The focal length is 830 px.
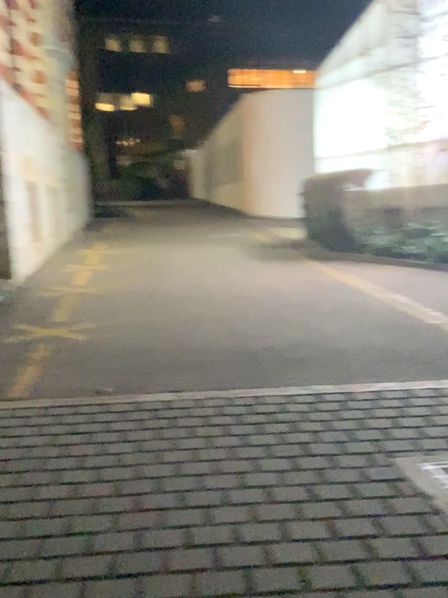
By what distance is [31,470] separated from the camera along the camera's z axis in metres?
4.10

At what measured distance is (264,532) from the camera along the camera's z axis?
3357 millimetres

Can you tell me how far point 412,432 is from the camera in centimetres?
462

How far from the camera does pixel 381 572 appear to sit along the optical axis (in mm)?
2999

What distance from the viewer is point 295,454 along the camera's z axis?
14.0ft

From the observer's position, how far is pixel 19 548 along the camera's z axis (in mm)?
3234

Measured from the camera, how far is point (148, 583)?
294 centimetres

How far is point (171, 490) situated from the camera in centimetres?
383
